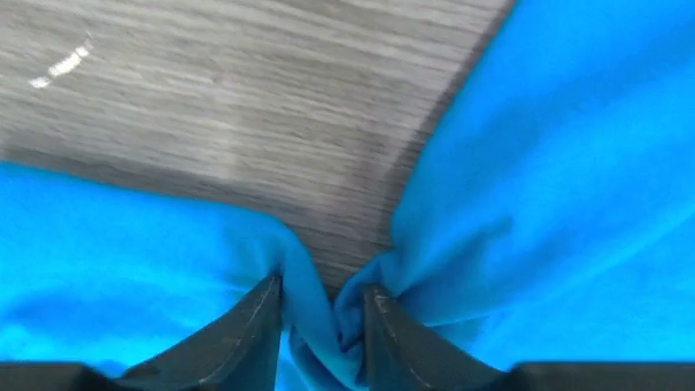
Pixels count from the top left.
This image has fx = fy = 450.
Quick one: lateral offset from the jaws to the blue cloth at (542,227)? Reply in plain English.
Around 6.1cm to the right.
Distance of the blue cloth at (542,227) from the lens? Reply in plain English.
12.2cm or so.
